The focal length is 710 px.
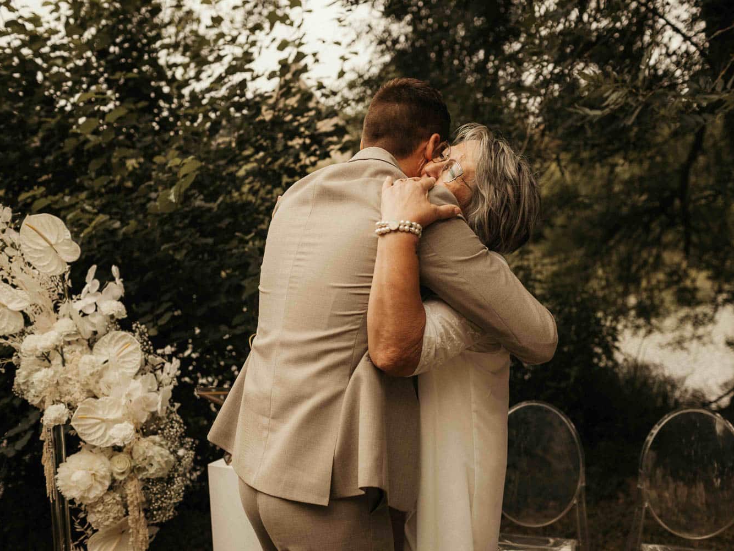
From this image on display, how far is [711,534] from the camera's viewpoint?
2.97m

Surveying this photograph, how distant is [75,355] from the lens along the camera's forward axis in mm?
2411

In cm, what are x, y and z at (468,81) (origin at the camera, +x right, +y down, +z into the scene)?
(75, -142, 517)

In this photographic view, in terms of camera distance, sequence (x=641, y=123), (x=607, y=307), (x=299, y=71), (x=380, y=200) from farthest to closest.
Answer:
(x=607, y=307)
(x=641, y=123)
(x=299, y=71)
(x=380, y=200)

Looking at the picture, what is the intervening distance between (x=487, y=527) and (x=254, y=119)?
2.73 metres

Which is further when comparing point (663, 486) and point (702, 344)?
point (702, 344)

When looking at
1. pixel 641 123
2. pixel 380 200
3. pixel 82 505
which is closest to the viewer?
pixel 380 200

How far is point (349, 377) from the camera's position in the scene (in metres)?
1.56

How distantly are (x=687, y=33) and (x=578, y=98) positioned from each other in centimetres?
93

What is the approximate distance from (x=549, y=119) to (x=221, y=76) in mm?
2074

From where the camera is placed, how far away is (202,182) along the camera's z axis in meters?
3.79

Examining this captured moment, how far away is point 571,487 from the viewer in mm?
3163

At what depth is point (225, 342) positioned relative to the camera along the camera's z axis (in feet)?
12.0

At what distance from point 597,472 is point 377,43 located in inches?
144

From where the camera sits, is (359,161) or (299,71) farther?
(299,71)

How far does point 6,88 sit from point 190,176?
1.18m

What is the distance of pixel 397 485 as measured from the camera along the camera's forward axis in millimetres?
1625

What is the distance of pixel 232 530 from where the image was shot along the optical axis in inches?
90.3

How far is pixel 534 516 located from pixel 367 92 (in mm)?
3333

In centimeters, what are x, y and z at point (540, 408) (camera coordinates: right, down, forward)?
(82, 63, 331)

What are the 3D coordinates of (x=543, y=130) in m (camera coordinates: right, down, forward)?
(1.10, -0.90, 4.38)

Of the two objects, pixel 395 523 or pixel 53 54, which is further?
pixel 53 54

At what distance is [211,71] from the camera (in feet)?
13.1
